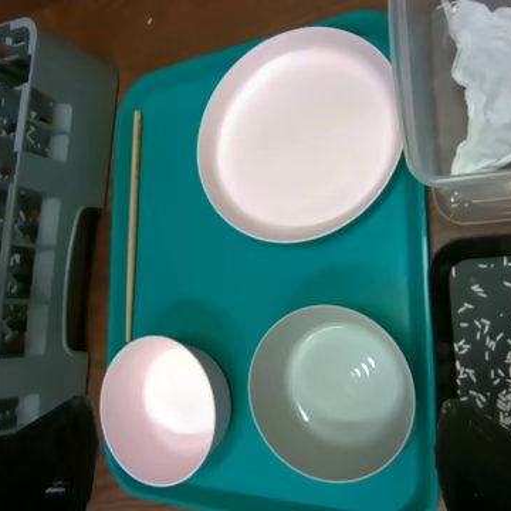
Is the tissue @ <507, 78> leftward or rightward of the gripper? right
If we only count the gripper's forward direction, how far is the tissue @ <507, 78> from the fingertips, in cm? 25.4
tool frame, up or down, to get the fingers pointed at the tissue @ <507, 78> up
